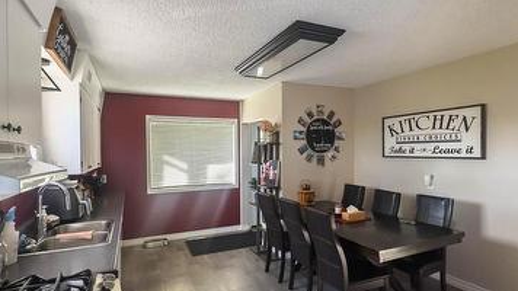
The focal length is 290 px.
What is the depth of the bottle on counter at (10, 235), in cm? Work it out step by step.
Edges: (10, 207), (10, 265)
Real size ~ 31.3 cm
Apparent size = 265 - 207 = 58 px
Distance from the camera = focal length * real size / apparent size = 290 * 31.3 / 58 = 156.5 cm
